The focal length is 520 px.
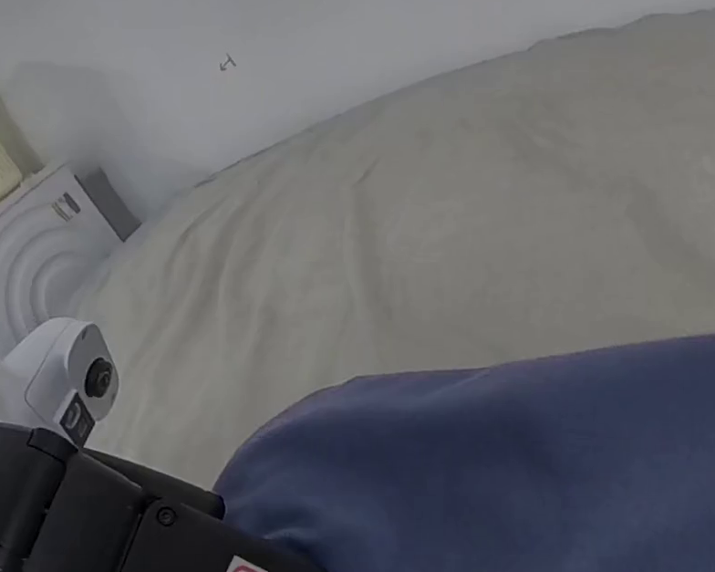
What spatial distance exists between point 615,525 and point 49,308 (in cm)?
153.1

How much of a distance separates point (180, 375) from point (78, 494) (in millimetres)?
268

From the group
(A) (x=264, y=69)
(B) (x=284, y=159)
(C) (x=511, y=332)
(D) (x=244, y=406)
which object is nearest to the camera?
(C) (x=511, y=332)

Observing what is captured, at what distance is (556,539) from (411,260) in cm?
22.9

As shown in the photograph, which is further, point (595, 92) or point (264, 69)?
point (264, 69)

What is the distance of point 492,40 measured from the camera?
1.01 metres

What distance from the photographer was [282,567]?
0.13 metres

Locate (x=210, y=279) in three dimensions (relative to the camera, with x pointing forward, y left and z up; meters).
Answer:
(0.523, 0.148, 0.011)

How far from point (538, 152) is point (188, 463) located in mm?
322

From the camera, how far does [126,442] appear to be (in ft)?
1.14

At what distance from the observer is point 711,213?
22.3cm

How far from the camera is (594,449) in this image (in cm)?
12.1

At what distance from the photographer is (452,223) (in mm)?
345

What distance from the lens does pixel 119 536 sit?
116 millimetres

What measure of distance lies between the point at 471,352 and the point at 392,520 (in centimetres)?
10.3

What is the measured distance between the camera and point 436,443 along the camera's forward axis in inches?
5.75

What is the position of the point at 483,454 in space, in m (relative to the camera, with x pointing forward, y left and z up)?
(0.135, -0.035, -0.046)

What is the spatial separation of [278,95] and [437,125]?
31.32 inches

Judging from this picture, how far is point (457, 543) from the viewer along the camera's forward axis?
5.02 inches

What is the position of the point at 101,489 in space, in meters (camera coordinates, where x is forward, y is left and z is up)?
(0.121, 0.070, -0.048)

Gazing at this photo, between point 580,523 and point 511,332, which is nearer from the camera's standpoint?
point 580,523

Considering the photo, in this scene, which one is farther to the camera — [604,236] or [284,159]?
[284,159]

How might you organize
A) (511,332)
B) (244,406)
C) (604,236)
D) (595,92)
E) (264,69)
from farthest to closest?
(264,69) > (595,92) > (244,406) > (604,236) > (511,332)
